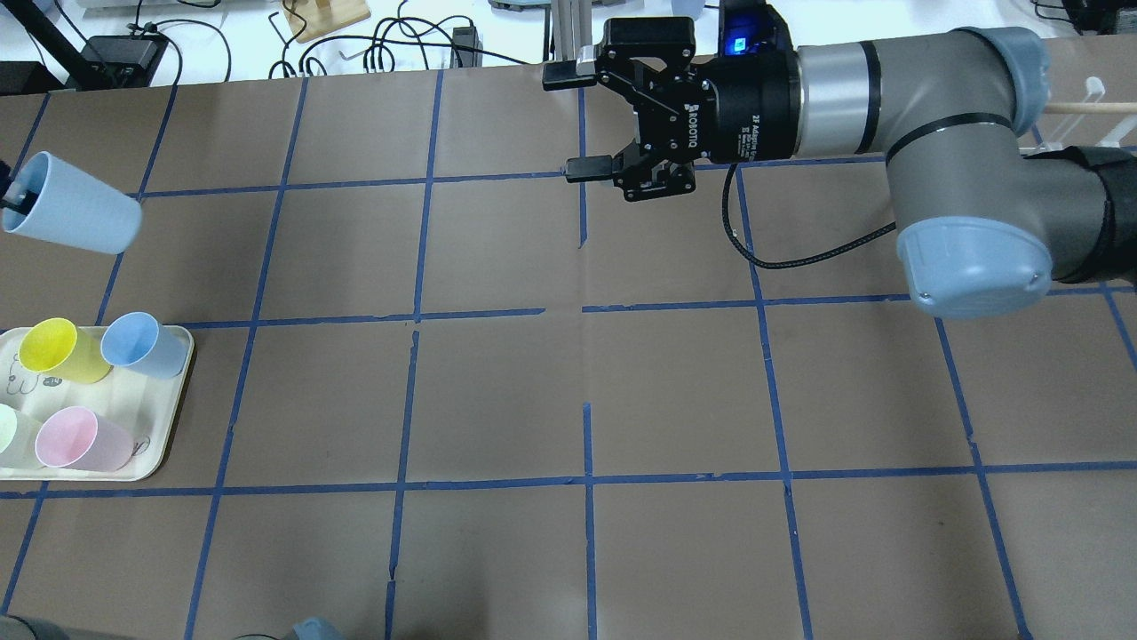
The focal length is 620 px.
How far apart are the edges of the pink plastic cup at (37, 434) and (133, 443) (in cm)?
10.1
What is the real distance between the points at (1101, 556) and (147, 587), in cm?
113.8
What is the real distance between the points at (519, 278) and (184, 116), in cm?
69.3
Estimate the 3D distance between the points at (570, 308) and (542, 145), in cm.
29.6
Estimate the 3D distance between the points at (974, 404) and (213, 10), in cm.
156.1
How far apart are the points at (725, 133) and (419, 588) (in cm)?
61.9
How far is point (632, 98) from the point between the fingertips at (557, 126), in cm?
7.0
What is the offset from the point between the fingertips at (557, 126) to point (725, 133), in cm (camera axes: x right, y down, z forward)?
11.6, 2.0, -4.8
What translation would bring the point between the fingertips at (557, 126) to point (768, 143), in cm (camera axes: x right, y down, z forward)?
14.7, 2.6, -4.5
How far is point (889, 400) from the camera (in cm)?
80.7
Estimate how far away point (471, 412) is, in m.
0.831
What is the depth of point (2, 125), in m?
1.095
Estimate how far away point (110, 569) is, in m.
0.774
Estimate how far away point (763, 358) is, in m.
0.839
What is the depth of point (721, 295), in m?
0.878
